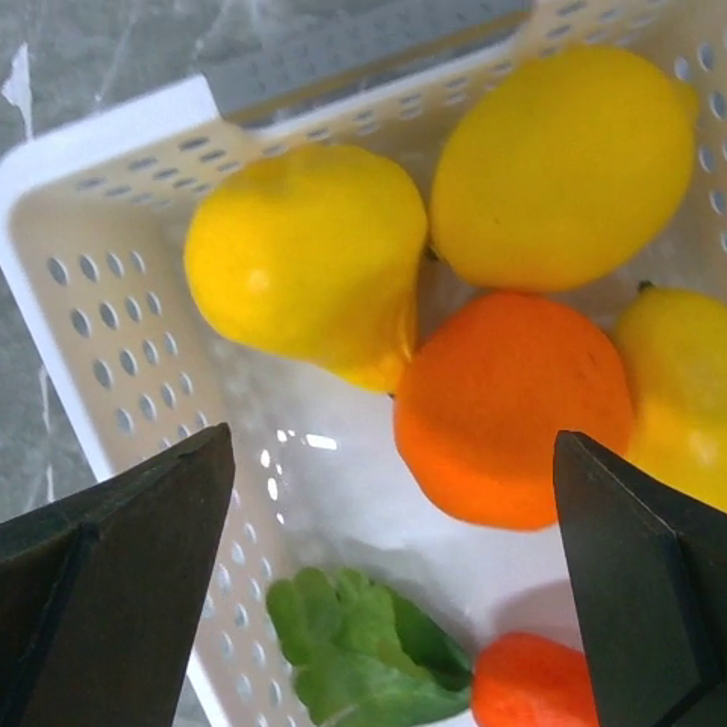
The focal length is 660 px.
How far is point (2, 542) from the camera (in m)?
0.081
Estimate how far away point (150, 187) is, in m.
0.195
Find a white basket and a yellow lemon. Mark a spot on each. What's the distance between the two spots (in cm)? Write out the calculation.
White basket: at (93, 196), depth: about 18.0 cm
Yellow lemon: at (306, 230), depth: about 17.9 cm
Offset across the image: about 6.0 cm
Depth offset = 18.0 - 17.9 = 0.1 cm
Distance = sqrt(offset across the image^2 + depth offset^2) = sqrt(6.0^2 + 0.1^2) = 6.0 cm
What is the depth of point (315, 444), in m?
0.256
